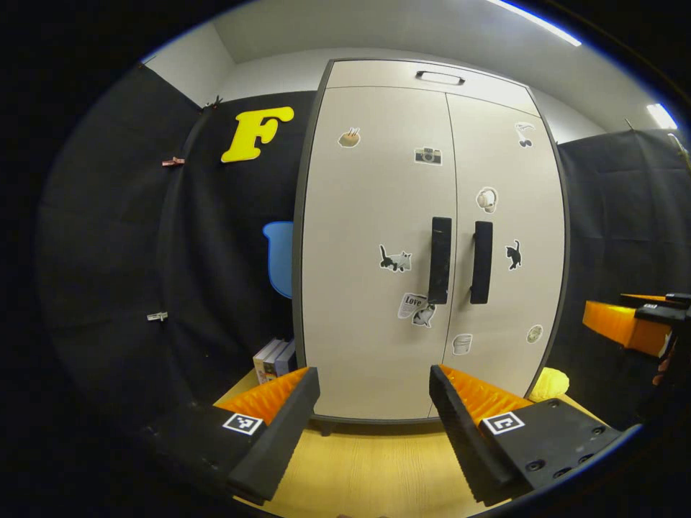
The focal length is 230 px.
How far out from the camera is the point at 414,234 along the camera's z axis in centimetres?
34.4

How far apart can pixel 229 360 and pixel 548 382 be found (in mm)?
1172

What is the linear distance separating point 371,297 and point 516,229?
0.29 metres

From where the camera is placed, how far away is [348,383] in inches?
14.79

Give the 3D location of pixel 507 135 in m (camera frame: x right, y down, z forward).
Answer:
(0.307, -0.283, 0.306)

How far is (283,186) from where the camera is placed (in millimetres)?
773

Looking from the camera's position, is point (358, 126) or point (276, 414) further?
point (358, 126)

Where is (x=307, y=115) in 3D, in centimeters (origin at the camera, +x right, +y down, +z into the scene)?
(-17.5, -65.7, 75.8)

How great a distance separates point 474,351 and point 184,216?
3.416 ft

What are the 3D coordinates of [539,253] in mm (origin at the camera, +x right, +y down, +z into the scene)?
(349, -13, 309)

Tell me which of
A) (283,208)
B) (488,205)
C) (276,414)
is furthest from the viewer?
(283,208)

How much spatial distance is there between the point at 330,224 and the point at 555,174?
18.43 inches

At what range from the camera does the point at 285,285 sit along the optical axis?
0.78m

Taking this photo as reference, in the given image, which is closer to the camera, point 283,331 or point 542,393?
point 542,393

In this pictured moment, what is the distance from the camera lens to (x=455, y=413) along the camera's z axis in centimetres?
7.5

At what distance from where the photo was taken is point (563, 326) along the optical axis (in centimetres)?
49.0

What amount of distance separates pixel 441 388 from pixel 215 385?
3.686 ft

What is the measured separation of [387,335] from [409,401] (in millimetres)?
187

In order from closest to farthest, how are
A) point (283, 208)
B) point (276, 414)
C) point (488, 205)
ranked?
1. point (276, 414)
2. point (488, 205)
3. point (283, 208)

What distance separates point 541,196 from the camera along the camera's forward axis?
0.30m

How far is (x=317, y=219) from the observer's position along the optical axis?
14.20 inches

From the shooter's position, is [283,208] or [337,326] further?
[283,208]

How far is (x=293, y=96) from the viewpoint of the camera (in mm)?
755
